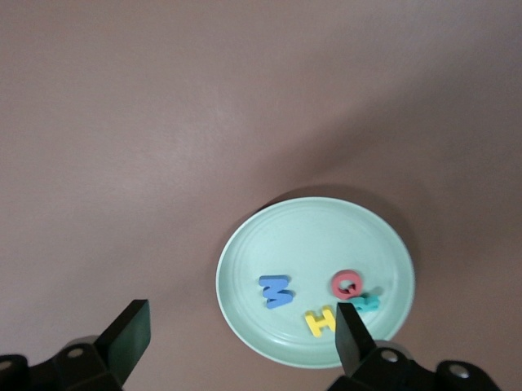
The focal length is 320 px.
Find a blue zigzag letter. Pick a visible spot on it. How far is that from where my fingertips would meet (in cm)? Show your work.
Where the fingertips would meet: at (243, 318), depth ≈ 16.4 cm
Blue zigzag letter: at (274, 284), depth ≈ 34.2 cm
Forward = object depth - fingertip depth = 34.2 - 16.4 = 17.8 cm
Right of the fingertips ≈ 2.2 cm
Down from the fingertips ≈ 3.1 cm
Straight-line distance = √(forward² + right² + down²) = √(17.8² + 2.2² + 3.1²) = 18.2 cm
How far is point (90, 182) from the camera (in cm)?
33.3
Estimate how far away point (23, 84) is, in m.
0.308
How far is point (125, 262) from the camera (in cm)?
35.8
